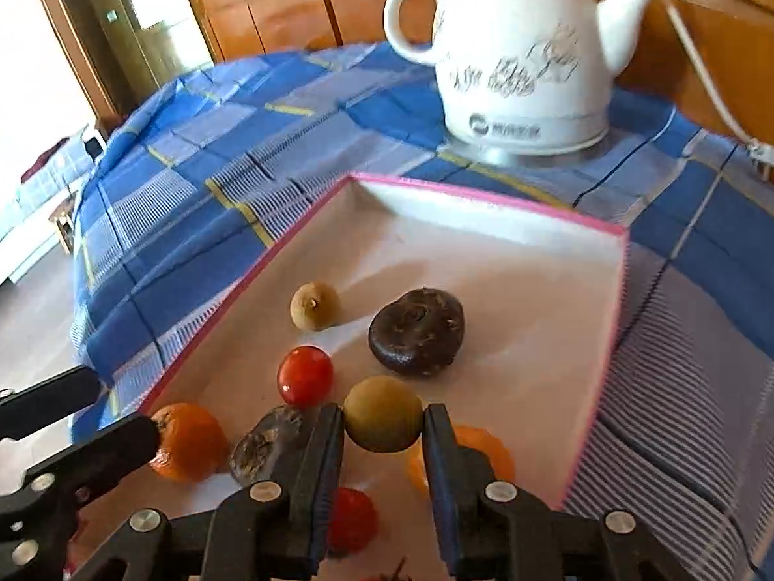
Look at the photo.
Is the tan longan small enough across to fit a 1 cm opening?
No.
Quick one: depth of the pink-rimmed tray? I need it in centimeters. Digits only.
13.9
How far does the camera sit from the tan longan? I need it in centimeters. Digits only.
11.2
